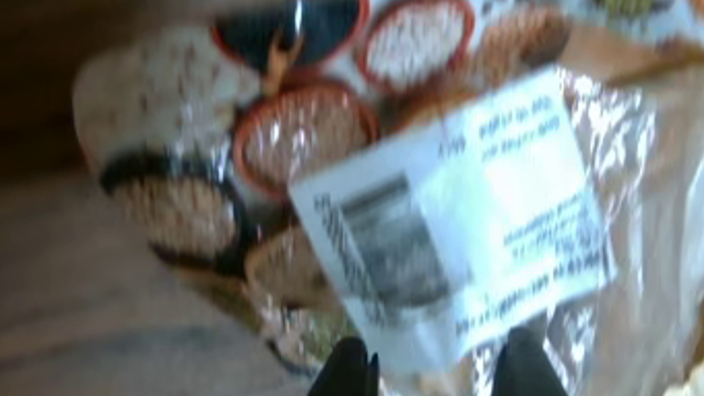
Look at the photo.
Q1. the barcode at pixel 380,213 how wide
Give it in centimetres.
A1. 1.1

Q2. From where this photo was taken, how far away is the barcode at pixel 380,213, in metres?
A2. 0.104

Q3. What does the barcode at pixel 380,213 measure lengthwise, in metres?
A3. 0.020

